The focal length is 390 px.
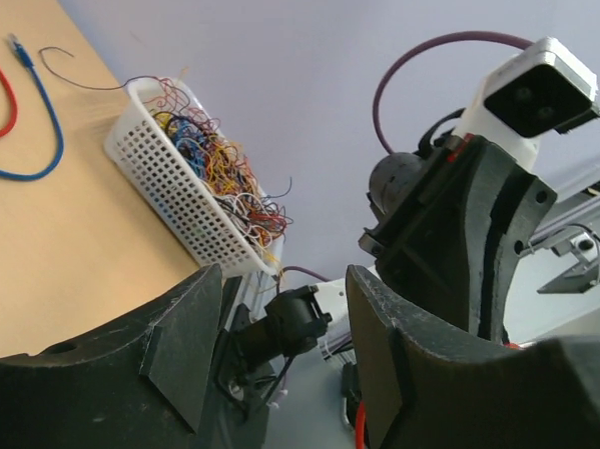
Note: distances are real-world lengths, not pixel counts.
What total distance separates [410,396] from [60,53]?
73.5cm

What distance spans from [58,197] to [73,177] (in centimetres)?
5.0

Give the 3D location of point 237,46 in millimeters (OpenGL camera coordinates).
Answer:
(-118, 339, -744)

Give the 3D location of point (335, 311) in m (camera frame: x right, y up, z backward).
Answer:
(0.049, -0.121, -0.545)

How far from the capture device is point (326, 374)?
87.1cm

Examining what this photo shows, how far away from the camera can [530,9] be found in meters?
0.722

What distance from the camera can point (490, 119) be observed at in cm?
23.3

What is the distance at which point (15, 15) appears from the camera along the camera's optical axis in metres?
0.558

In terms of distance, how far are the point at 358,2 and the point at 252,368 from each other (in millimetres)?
663

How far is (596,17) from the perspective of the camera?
0.728 meters

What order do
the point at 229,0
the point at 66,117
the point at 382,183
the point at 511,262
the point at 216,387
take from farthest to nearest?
the point at 229,0 > the point at 66,117 > the point at 216,387 > the point at 382,183 > the point at 511,262

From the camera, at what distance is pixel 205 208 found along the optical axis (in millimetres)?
574

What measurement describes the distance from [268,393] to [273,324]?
0.127m

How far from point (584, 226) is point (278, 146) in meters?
0.619

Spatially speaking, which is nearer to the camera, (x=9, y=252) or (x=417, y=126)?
(x=9, y=252)

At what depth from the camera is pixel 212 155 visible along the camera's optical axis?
2.214 feet

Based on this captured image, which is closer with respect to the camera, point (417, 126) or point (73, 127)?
point (73, 127)

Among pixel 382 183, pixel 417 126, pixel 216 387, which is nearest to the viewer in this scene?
pixel 382 183

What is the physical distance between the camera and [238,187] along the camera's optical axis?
69.2 centimetres

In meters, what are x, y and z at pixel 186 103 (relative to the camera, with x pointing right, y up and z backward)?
(-0.210, 0.224, -0.724)

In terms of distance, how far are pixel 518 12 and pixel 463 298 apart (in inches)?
29.88

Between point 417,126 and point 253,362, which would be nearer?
point 253,362

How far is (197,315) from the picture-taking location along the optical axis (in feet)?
0.381
